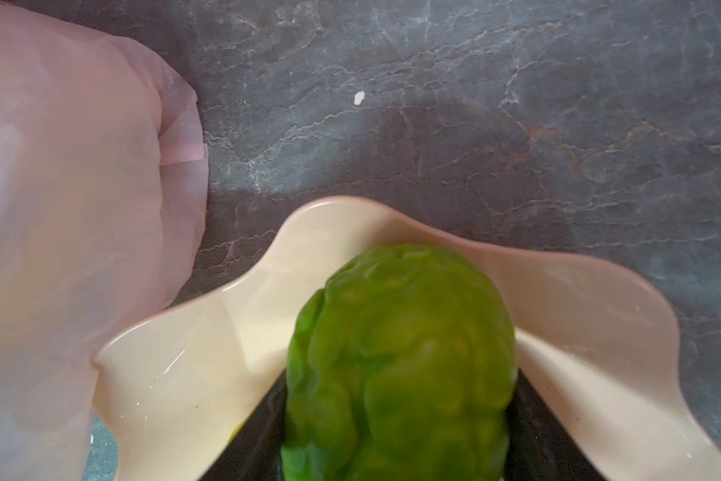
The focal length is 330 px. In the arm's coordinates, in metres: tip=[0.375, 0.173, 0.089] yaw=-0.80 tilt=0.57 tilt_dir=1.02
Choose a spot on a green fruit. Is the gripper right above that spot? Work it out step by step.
Green fruit: pixel (403, 367)
Spot straight below the gripper: (389, 383)
Gap right in the image ≈ 0.007 m
Gap up in the image ≈ 0.014 m
Image right, in the arm's axes = (cos(yaw), sin(yaw)) = (cos(-0.80), sin(-0.80)) = (0.697, -0.717)
Image up, in the arm's axes = (-sin(yaw), cos(yaw)) = (0.717, 0.697)
Move = gap right × image right + gap up × image up = 0.007 × (0.697, -0.717) + 0.014 × (0.717, 0.697) = (0.015, 0.005) m
Goal = tip + move = (0.375, 0.173) + (0.015, 0.005) = (0.390, 0.178) m
Distance to move = √(0.015² + 0.005²) = 0.016 m
Lined up (within 0.02 m)? 0.016 < 0.02, so yes
